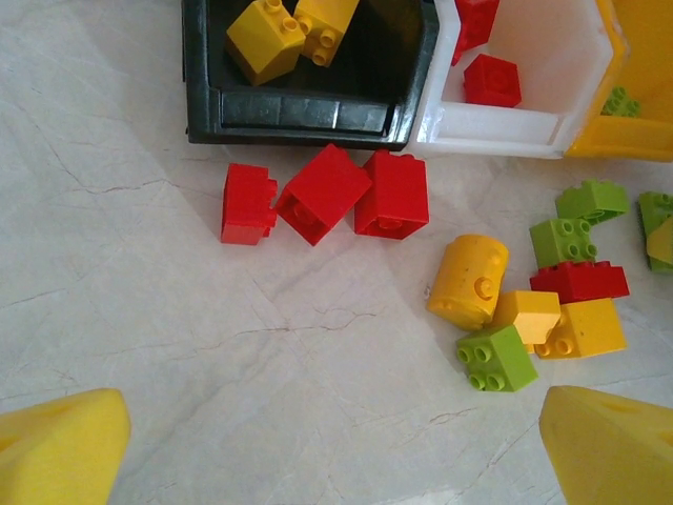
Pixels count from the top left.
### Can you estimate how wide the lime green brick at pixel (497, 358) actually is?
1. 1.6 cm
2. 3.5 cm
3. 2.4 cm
2

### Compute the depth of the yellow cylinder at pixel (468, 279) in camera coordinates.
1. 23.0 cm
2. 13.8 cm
1

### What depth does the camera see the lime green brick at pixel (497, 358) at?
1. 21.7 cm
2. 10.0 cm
1

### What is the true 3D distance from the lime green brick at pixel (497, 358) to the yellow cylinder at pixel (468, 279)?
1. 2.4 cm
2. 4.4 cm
2

